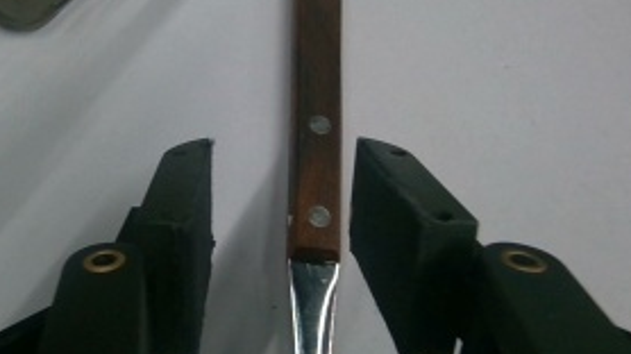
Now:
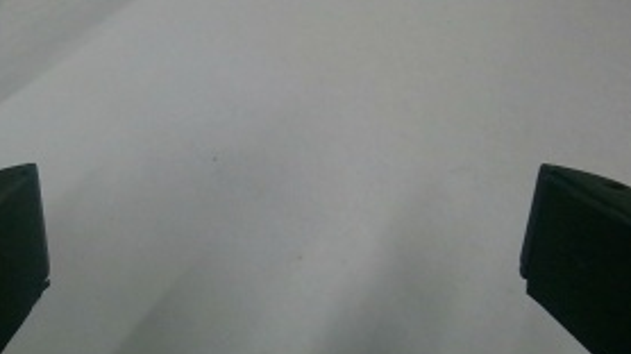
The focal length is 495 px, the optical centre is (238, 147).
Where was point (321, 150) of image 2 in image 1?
hidden
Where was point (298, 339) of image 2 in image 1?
out of view
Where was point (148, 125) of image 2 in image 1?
hidden
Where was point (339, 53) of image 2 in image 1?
[393, 126]
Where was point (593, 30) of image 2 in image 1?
out of view
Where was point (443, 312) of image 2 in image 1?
out of view
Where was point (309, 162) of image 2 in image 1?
hidden
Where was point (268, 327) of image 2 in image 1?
out of view
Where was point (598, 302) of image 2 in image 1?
on the gripper
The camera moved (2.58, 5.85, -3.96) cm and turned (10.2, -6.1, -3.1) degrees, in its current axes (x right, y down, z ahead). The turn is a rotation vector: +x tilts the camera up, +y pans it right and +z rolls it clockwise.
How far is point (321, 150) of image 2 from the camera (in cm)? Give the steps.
Same point in image 1: hidden, so can't triangulate
Depth ~ 15.6 cm
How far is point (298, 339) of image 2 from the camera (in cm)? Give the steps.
Same point in image 1: out of view, so can't triangulate
Depth ~ 12.1 cm
